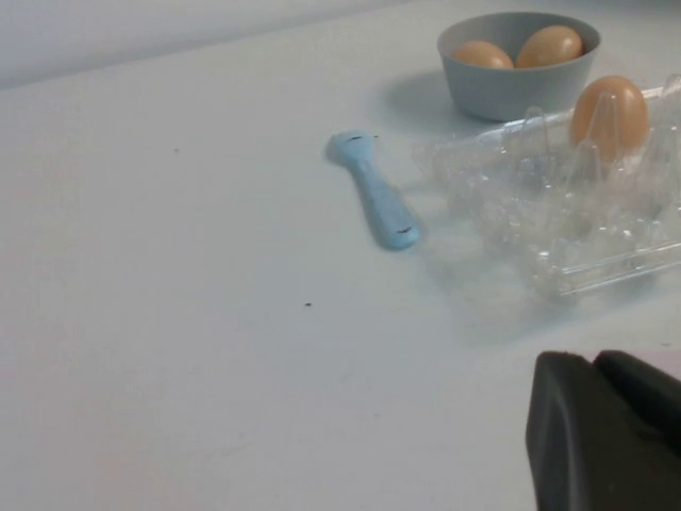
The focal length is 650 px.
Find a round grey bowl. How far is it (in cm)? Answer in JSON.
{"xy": [493, 95], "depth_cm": 49.3}
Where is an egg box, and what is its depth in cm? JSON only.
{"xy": [582, 217], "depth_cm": 39.0}
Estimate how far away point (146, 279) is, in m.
0.406
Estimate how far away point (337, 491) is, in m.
0.272
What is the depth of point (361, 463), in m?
0.281
